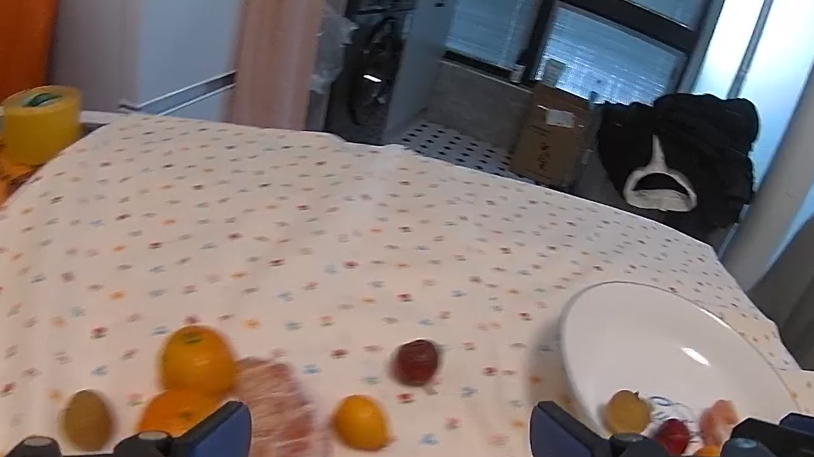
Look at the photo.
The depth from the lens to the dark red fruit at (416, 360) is 28.5 centimetres.
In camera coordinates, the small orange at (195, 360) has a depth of 23.2 centimetres.
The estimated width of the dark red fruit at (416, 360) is 2.5 centimetres.
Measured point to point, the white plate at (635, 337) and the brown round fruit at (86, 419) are 34.5 centimetres apart.
